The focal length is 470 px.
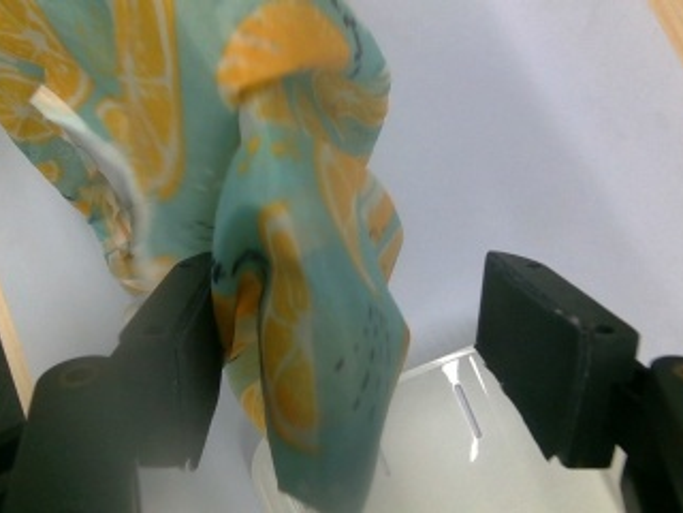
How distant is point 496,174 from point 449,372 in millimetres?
139

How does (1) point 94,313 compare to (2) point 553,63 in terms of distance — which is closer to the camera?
(1) point 94,313

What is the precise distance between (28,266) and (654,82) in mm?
457

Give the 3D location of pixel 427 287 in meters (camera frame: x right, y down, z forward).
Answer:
(0.058, 0.021, 0.316)

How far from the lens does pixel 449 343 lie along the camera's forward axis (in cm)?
31.2

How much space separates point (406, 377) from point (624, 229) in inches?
7.02

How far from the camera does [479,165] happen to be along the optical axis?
0.326m

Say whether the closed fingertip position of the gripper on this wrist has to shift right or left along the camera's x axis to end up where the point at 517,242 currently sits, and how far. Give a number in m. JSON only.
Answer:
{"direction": "right", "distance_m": 0.117}

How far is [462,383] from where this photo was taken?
1.005ft

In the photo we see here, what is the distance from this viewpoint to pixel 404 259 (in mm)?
317

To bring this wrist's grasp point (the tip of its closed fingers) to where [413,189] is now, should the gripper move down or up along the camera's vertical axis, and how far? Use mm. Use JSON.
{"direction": "up", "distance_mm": 53}

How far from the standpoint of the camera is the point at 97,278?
310 millimetres

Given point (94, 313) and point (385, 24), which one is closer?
point (94, 313)

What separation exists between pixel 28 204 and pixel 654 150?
17.27 inches

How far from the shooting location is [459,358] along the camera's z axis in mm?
309

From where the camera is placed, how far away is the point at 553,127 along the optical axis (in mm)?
331

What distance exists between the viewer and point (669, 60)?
33.9cm

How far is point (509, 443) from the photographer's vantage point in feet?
0.992

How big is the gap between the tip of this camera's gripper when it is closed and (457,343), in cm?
21.9

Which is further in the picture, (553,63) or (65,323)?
(553,63)

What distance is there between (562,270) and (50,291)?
350mm

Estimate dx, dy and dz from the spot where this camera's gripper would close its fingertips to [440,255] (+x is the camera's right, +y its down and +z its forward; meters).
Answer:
(0.065, -0.007, 0.206)

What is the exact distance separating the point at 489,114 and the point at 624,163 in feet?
0.319

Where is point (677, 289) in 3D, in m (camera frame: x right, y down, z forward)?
(0.223, 0.022, 0.320)

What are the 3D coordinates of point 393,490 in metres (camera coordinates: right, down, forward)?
(0.033, 0.149, 0.297)
